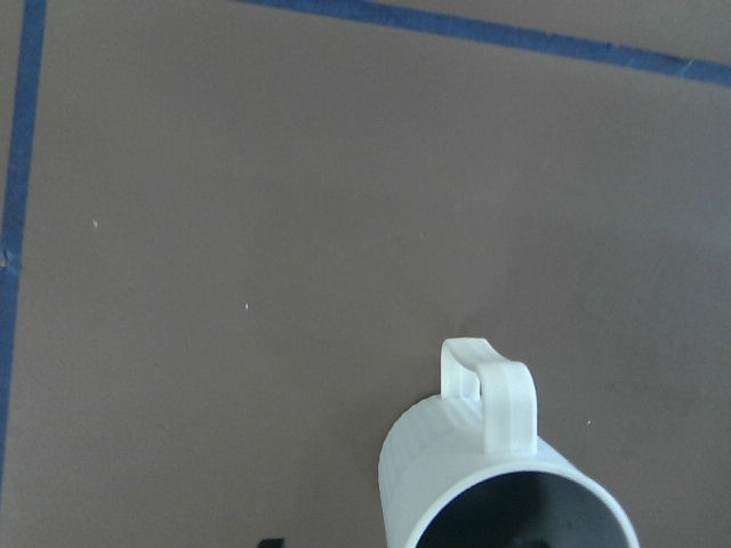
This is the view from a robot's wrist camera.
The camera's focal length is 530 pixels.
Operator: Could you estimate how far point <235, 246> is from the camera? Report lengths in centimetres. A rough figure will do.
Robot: 25 cm from the camera.
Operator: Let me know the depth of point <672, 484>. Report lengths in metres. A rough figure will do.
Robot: Roughly 0.27 m from the viewpoint.
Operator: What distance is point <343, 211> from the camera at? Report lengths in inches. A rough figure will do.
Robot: That's 10 in.
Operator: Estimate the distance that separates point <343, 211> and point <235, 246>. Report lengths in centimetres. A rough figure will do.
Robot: Best guess: 5 cm.
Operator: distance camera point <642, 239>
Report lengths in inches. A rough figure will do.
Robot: About 10 in.
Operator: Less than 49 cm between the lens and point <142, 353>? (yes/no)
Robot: Yes.
